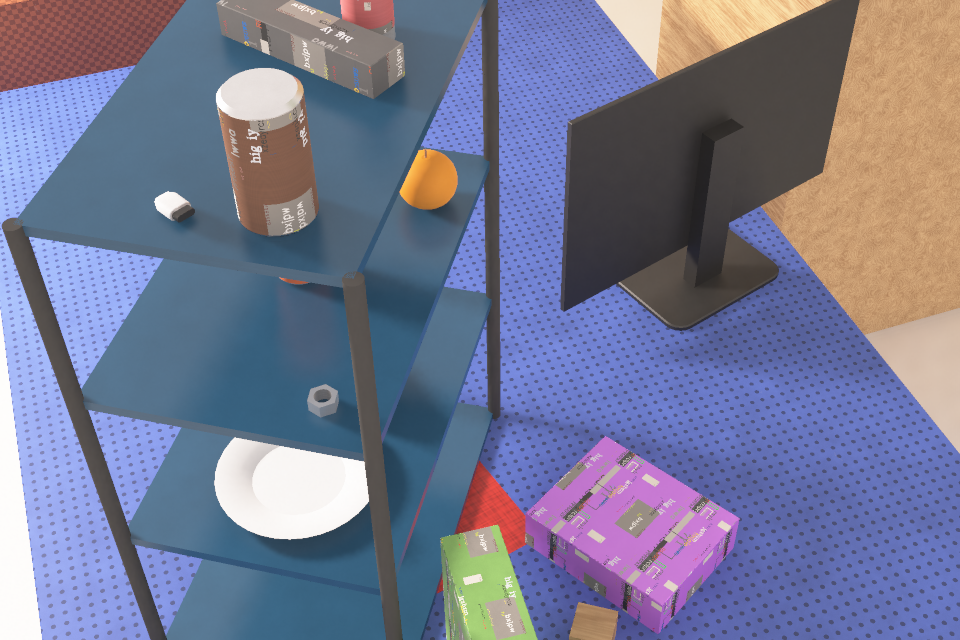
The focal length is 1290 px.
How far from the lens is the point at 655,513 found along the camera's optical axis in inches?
61.73

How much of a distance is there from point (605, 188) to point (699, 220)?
213mm

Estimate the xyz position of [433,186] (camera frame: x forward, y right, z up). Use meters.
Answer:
(1.355, -0.049, 0.140)

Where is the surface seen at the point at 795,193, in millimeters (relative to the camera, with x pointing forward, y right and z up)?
(2520, 616, 247)

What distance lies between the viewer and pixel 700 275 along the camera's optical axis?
1919 mm

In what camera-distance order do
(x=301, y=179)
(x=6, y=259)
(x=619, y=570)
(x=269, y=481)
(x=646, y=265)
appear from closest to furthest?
(x=301, y=179)
(x=269, y=481)
(x=619, y=570)
(x=646, y=265)
(x=6, y=259)

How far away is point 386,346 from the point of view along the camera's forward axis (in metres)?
1.249

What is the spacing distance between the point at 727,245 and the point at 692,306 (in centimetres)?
15.2

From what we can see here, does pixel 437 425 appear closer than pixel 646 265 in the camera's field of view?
Yes

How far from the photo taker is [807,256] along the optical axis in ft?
8.735

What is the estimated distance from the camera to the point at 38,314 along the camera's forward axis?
3.658ft

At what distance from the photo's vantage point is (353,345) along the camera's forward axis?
1043mm

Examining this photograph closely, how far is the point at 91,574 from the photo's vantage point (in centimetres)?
159.3

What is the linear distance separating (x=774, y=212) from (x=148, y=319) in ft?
5.285

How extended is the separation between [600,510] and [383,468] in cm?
48.4

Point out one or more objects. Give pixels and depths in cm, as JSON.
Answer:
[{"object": "box", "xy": [315, 42], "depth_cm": 117.6}, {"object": "plate", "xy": [288, 489], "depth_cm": 139.2}]

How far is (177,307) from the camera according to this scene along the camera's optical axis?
1.292 metres

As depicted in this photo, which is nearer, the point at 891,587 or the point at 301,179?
the point at 301,179
